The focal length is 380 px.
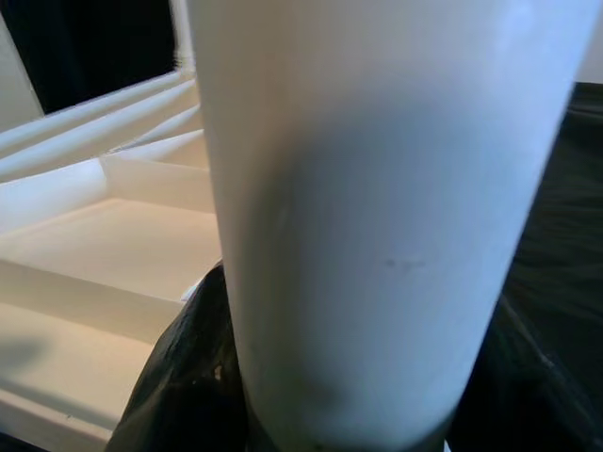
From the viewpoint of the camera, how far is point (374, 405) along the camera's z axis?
53 millimetres

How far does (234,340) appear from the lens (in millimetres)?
62

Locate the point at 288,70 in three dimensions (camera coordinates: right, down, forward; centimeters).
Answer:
(-0.2, -1.7, 4.4)

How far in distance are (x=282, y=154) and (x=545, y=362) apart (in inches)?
1.95

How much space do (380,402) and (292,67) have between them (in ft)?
0.148

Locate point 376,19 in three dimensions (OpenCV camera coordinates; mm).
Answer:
(8, -21, 41)

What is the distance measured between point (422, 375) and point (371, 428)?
0.035ft

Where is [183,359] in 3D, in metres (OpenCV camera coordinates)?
(-0.018, 0.022, 0.059)

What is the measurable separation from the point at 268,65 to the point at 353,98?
11 mm

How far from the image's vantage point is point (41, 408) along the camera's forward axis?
16.8cm

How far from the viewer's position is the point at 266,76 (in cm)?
4.6

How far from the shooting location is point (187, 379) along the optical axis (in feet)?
0.188

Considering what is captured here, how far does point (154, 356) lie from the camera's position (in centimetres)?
6.1

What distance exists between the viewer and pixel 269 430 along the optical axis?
0.060 m

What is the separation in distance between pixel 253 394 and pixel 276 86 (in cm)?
4.6

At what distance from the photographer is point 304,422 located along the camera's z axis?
55 mm

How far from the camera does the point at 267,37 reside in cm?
4.4

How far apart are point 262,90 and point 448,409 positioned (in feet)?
0.176
